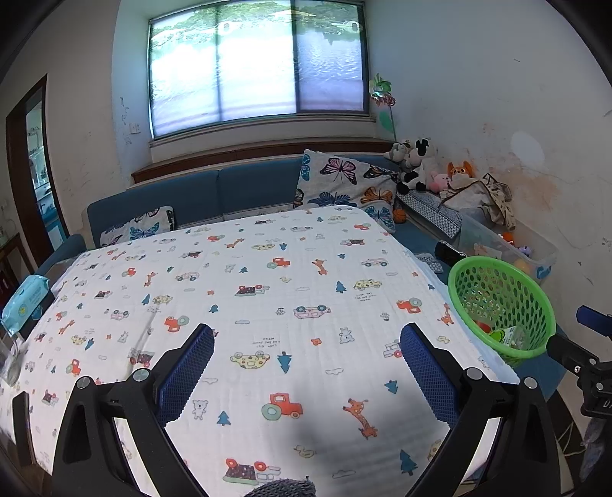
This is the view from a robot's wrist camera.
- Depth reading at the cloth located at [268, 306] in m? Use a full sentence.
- From where the picture was taken, the cloth located at [268, 306] is about 0.36 meters away.
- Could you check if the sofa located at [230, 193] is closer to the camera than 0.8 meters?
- No.
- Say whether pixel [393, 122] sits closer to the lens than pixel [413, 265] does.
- No.
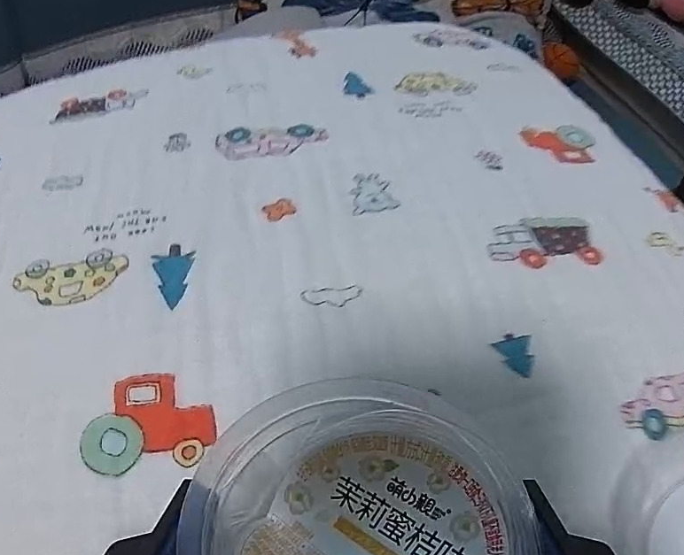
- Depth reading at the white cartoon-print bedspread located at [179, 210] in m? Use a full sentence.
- From where the picture was taken, the white cartoon-print bedspread located at [179, 210] is about 0.22 meters away.
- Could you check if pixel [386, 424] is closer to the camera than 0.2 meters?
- Yes.
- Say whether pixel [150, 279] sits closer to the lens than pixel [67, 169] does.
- Yes.
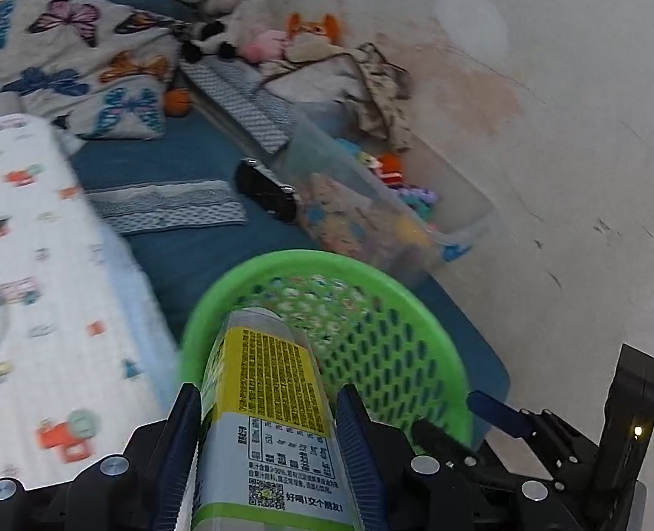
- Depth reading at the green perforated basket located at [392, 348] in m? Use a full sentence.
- From where the picture was taken, the green perforated basket located at [392, 348] is about 0.42 meters away.
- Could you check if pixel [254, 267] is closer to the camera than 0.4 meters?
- Yes.
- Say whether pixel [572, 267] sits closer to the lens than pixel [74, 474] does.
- No.
